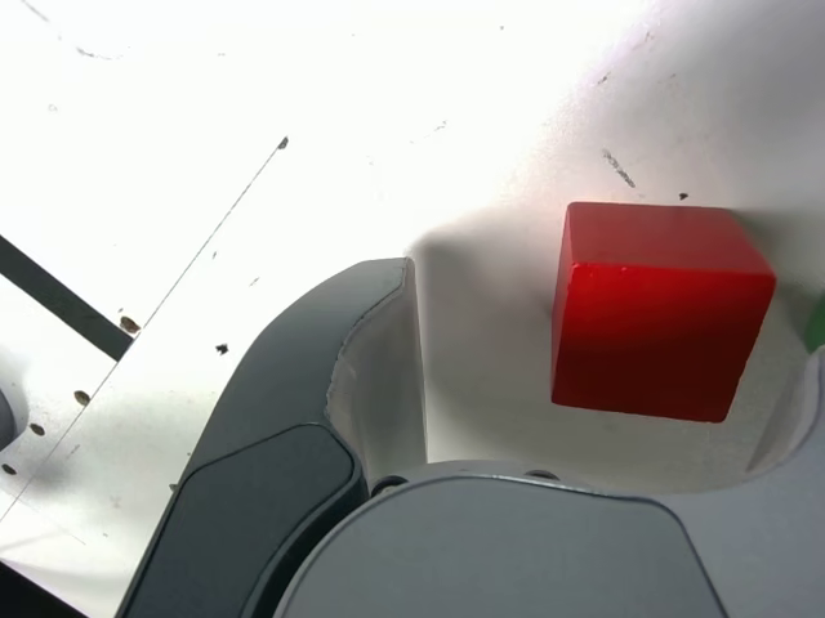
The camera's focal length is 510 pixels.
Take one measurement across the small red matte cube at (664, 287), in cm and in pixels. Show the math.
Actual size ~ 5.4 cm
Opposite edges: (650, 416), (674, 206)
Size in the image = sqrt((674 - 650)**2 + (416 - 206)**2) = 211 px
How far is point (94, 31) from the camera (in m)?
0.147
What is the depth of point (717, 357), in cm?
10.8
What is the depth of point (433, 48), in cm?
12.8
